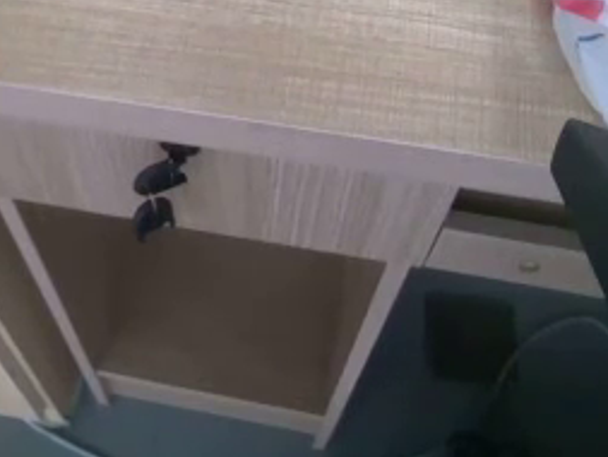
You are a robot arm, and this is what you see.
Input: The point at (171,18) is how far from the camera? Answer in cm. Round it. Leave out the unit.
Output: 36
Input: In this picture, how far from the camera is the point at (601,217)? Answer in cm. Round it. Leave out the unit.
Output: 12
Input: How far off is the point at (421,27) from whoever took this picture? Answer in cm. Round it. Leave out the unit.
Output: 38
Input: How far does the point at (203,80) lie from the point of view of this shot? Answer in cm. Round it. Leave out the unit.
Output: 35
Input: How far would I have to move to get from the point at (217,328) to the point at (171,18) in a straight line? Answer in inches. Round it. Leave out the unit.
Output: 22
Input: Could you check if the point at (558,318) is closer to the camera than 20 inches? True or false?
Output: False
